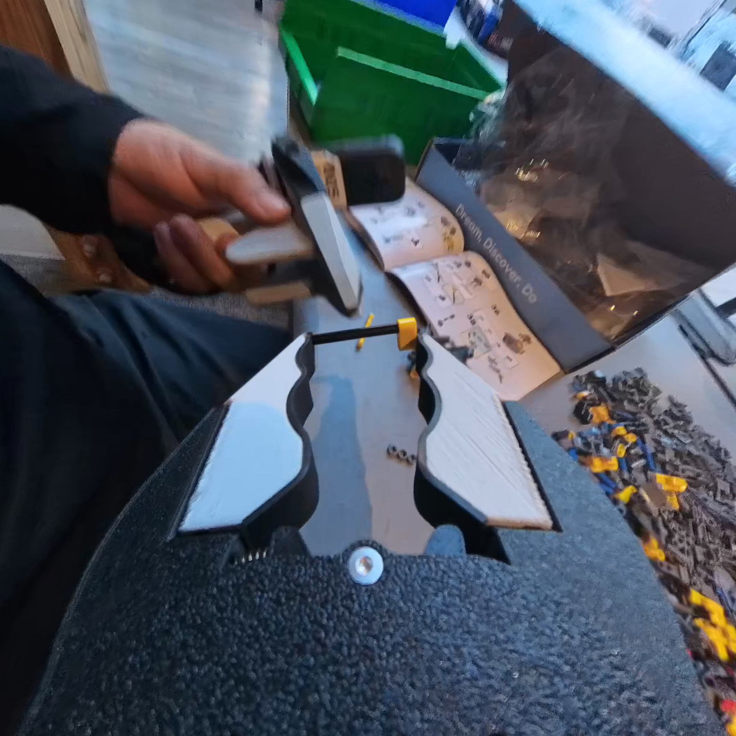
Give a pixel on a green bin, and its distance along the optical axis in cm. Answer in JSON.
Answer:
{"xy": [378, 91], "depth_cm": 35.4}

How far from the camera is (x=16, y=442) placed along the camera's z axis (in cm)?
14.6

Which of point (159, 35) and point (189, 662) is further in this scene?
point (159, 35)

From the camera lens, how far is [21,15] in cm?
47.5

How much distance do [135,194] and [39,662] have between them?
0.255m

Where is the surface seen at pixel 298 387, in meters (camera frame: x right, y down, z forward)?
(-0.023, 0.006, 0.100)

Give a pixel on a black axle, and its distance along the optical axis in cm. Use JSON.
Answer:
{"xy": [354, 333], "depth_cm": 15.2}

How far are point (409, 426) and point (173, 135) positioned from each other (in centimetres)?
24.5

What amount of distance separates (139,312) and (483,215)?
0.396m

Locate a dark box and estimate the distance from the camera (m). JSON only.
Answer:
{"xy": [597, 179], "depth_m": 0.354}

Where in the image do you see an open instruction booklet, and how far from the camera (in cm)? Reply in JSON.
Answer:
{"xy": [450, 278], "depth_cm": 33.3}

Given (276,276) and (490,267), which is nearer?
(276,276)

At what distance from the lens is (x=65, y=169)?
185 millimetres

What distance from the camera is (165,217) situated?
0.198 metres

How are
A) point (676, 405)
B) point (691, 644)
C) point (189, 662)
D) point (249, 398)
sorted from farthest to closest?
point (676, 405) > point (691, 644) > point (249, 398) > point (189, 662)

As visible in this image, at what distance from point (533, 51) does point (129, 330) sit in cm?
49.2

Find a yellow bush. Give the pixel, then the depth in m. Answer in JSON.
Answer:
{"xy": [406, 332], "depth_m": 0.140}

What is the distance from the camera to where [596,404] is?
0.323m

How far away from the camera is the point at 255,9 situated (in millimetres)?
2430

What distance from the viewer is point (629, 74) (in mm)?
241

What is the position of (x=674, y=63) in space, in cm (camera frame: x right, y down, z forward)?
(24.4, -24.2, 24.6)

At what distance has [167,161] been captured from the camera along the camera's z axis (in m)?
0.179
